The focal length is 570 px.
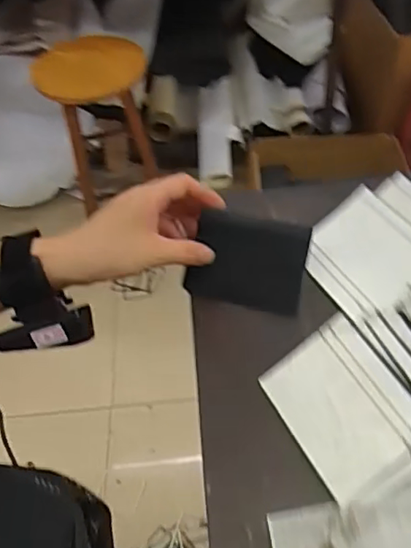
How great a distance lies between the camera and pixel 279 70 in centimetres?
188.6

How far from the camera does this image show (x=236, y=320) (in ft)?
1.577

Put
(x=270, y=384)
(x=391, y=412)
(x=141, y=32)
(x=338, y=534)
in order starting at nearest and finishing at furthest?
(x=338, y=534) < (x=391, y=412) < (x=270, y=384) < (x=141, y=32)

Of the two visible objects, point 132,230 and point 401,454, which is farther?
point 132,230

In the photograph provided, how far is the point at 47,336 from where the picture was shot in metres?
0.449

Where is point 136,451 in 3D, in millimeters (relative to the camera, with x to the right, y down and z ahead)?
(-175, 457, 1496)

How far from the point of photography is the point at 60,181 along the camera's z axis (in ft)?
6.171

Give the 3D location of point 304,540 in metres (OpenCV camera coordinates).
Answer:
(0.059, 0.160, 0.342)

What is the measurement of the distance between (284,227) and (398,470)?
0.205m

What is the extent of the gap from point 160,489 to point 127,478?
9.2 cm

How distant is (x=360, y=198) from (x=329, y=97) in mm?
1428

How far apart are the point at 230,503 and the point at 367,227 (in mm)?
267

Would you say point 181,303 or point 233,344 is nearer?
point 233,344

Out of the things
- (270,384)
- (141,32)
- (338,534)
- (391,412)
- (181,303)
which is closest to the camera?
(338,534)

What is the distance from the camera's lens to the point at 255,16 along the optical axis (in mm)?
1857

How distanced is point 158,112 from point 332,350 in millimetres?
1469

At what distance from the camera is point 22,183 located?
1922 mm

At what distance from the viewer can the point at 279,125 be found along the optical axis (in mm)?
1868

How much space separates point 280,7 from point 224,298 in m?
2.012

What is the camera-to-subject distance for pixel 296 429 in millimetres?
413

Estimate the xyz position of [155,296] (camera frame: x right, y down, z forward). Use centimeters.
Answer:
(-14.9, 6.8, 174.1)

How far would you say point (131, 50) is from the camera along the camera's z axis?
141.5cm

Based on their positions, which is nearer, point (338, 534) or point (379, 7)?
point (338, 534)
